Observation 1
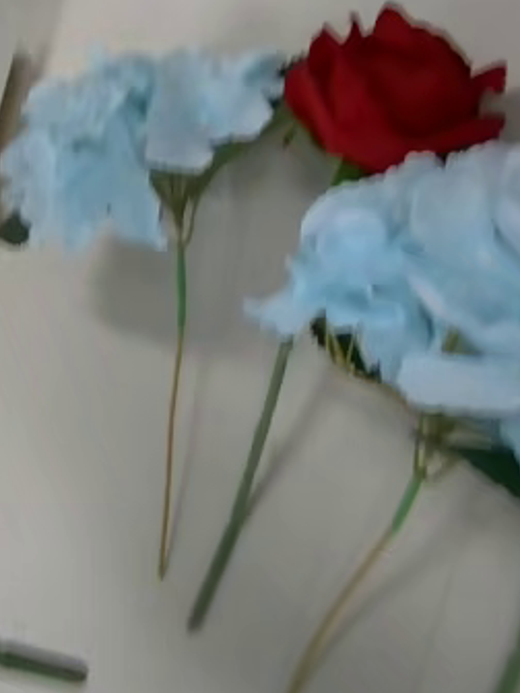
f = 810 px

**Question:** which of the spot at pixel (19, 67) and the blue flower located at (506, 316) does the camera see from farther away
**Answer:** the spot at pixel (19, 67)

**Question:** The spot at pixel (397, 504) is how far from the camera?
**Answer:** 35.7 cm

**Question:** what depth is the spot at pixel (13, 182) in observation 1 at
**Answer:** 39.4 cm

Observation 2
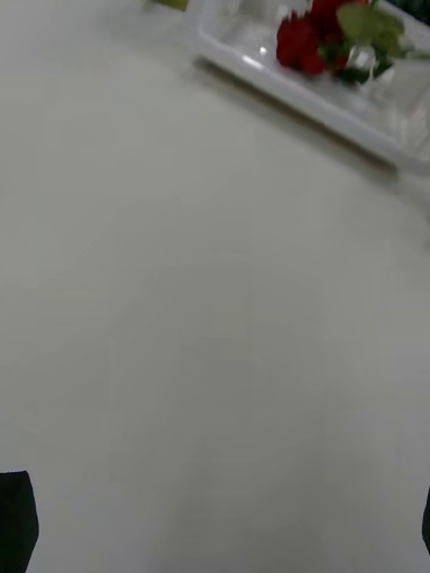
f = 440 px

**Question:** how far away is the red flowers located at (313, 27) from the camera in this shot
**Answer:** 57.6 cm

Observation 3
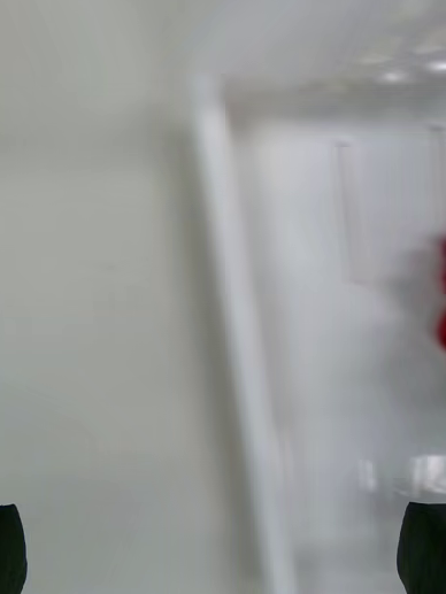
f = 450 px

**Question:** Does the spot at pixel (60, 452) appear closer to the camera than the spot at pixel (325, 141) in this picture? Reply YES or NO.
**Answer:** NO

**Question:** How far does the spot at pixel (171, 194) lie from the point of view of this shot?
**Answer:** 24.9 cm

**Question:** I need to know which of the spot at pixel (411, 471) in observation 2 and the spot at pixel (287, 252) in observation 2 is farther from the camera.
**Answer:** the spot at pixel (287, 252) in observation 2

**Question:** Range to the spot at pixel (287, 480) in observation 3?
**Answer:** 27.3 cm

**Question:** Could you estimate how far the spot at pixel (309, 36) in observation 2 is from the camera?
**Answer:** 57.0 cm

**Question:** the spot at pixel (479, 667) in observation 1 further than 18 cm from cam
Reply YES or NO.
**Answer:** YES

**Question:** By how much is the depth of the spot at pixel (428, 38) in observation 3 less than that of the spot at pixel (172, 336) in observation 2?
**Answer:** 7.4 cm

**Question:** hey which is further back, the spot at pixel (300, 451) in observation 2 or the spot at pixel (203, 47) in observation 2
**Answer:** the spot at pixel (203, 47) in observation 2

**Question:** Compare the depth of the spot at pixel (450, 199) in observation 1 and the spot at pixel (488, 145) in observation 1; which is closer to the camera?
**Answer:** the spot at pixel (450, 199) in observation 1

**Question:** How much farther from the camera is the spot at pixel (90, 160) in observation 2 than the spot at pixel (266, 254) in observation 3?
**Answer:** 12.4 cm

